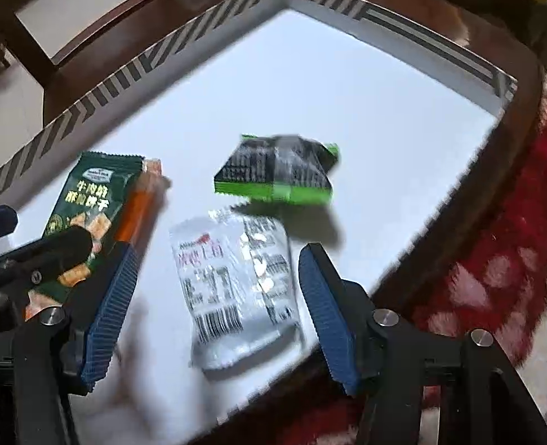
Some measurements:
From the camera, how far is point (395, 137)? Roughly 204mm
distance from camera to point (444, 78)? Roughly 210mm
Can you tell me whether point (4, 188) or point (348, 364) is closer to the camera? Point (348, 364)
